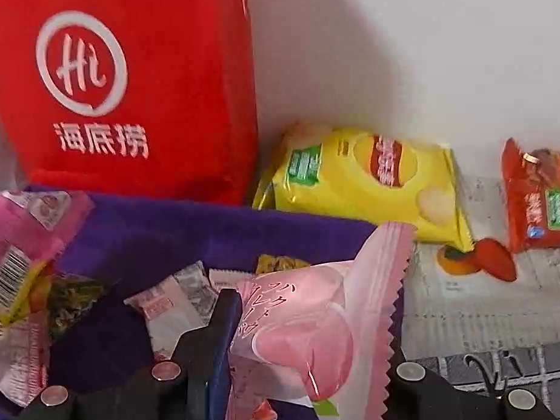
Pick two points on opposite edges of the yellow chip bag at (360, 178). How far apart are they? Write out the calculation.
Real size ~ 17.4 cm
Opposite edges: (271, 159), (462, 200)
Size in pixels = sqrt((462 - 271)**2 + (200 - 159)**2) = 195 px
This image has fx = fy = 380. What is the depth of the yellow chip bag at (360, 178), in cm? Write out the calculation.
Depth = focal length * real size / size in pixels = 380 * 17.4 / 195 = 33.9 cm
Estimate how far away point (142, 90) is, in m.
0.232
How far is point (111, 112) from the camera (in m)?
0.248
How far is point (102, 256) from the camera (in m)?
0.286
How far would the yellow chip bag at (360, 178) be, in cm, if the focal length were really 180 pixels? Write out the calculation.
Depth = focal length * real size / size in pixels = 180 * 17.4 / 195 = 16.1 cm
